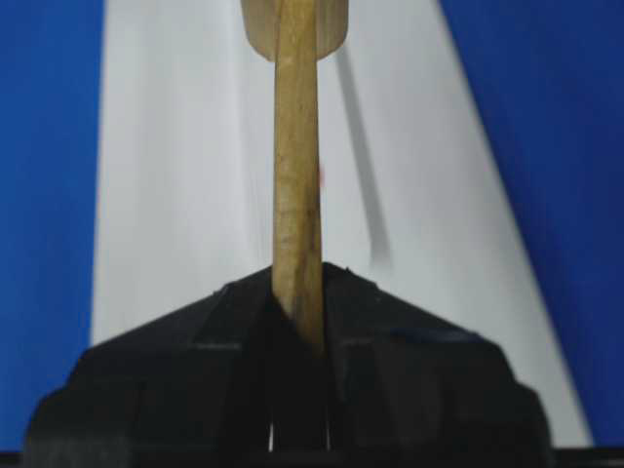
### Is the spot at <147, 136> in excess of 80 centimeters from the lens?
No.

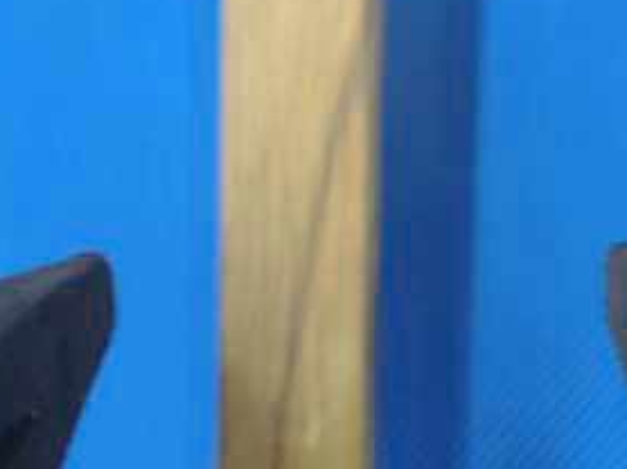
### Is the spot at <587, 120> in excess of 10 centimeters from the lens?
Yes.

